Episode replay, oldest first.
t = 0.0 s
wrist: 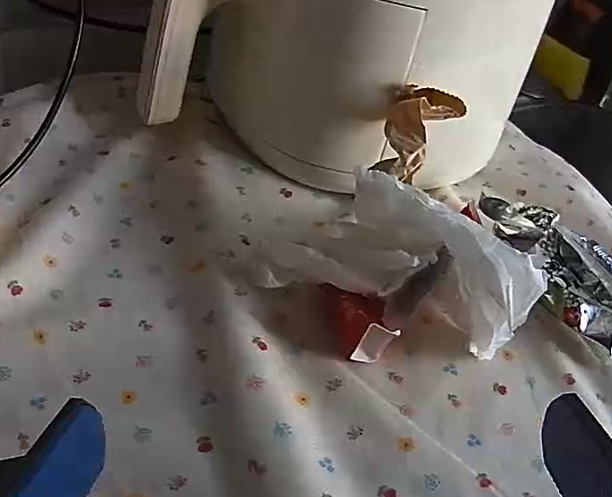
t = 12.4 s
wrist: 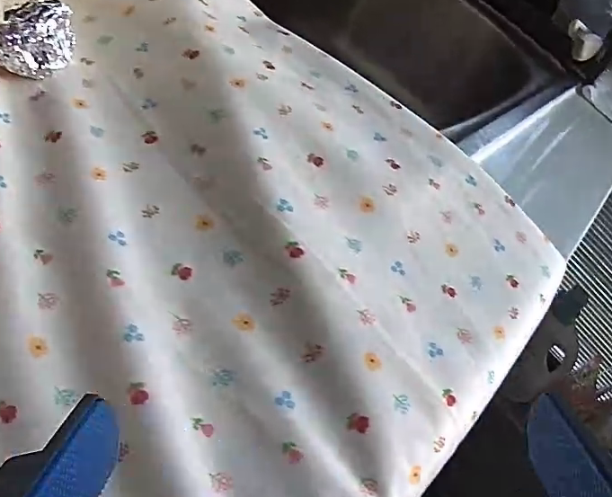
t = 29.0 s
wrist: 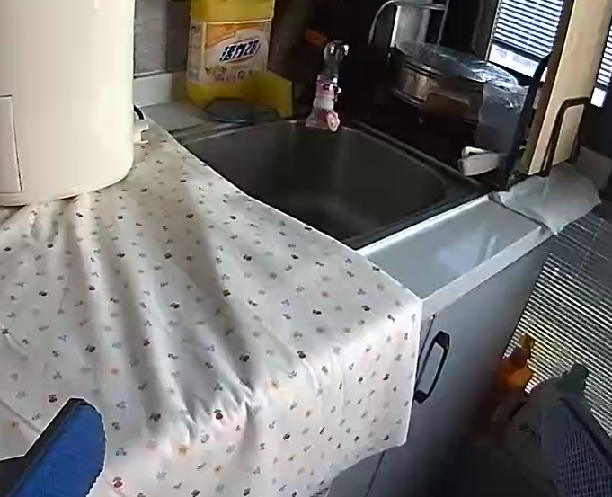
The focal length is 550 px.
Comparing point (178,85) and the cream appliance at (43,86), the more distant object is point (178,85).
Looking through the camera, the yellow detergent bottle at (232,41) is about 82.7 centimetres away.
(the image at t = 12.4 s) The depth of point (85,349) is 17.5 centimetres.
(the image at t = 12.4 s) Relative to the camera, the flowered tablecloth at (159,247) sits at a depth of 21.3 centimetres.
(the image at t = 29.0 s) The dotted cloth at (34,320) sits 42.2 centimetres from the camera.
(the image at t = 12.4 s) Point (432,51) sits 56.7 centimetres from the camera.
